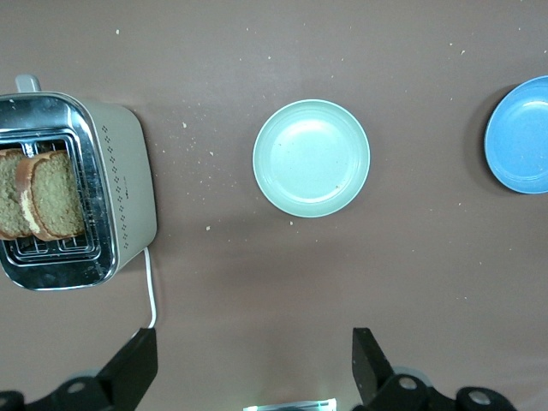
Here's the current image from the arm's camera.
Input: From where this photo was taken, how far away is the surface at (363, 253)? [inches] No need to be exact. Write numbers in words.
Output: twenty-five inches
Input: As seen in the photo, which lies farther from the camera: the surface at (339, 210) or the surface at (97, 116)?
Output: the surface at (339, 210)
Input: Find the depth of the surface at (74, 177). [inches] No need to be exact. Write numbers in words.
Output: seventeen inches
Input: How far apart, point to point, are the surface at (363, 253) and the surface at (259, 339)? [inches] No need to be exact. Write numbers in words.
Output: eleven inches
